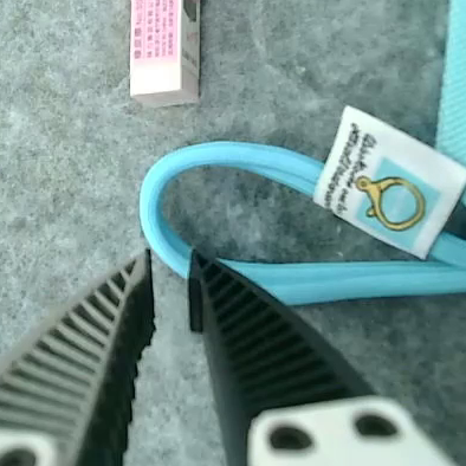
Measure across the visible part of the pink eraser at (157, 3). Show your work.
Real span ≈ 1.9 cm
Edges: (130, 3), (200, 3)
Span in the image = 200 − 130 = 70 px
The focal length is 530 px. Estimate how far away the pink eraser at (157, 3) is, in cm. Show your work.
Depth = focal length × real span ÷ span in the image = 530 × 1.9 ÷ 70 = 14.4 cm
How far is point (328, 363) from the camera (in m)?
0.090
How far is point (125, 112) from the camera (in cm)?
15.7
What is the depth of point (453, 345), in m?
0.124
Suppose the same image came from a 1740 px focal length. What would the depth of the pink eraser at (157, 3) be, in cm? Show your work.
Depth = focal length × real span ÷ span in the image = 1740 × 1.9 ÷ 70 = 47.2 cm
